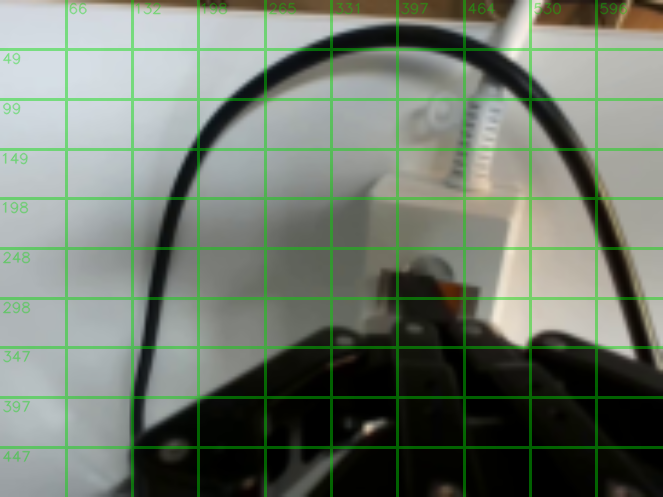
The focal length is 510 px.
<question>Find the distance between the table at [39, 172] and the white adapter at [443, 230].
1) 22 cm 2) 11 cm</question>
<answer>1) 22 cm</answer>
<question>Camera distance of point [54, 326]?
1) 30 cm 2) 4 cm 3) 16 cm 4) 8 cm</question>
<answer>1) 30 cm</answer>
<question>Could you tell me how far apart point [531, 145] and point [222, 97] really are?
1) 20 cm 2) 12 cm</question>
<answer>2) 12 cm</answer>
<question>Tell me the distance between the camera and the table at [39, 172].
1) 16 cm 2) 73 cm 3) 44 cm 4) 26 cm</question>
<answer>4) 26 cm</answer>
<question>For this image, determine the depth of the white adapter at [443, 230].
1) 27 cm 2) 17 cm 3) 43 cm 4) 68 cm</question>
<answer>2) 17 cm</answer>
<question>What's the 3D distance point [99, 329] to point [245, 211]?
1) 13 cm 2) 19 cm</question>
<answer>1) 13 cm</answer>
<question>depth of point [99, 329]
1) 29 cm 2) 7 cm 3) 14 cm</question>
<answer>1) 29 cm</answer>
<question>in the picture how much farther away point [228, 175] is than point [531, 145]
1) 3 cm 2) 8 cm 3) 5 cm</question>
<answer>3) 5 cm</answer>
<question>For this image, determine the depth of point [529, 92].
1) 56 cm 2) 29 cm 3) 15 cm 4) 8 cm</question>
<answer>3) 15 cm</answer>
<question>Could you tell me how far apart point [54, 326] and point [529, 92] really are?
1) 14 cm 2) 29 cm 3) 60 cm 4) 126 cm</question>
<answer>2) 29 cm</answer>
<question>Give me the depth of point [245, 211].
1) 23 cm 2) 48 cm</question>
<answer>1) 23 cm</answer>
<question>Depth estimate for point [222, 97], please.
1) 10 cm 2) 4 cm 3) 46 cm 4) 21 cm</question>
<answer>4) 21 cm</answer>
